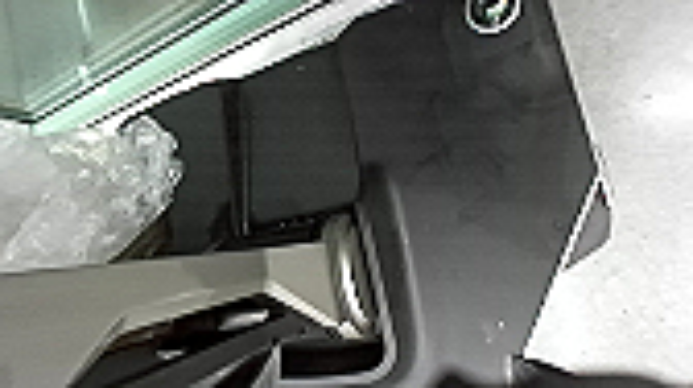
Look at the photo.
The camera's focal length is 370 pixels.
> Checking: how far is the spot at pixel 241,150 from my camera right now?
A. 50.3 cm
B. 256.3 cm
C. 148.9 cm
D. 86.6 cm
A
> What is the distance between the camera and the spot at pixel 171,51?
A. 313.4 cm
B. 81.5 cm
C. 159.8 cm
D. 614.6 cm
B
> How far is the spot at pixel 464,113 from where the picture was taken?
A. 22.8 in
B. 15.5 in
B
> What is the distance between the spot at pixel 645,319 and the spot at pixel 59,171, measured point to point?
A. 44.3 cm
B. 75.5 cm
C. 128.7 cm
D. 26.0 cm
B
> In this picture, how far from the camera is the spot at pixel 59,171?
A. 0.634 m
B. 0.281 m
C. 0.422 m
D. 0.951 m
B
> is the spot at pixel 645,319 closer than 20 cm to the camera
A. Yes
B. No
B
